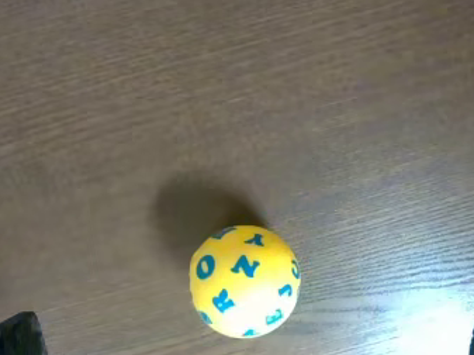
Could you tell me the width of the yellow ball in meters? Return JSON.
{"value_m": 0.061}

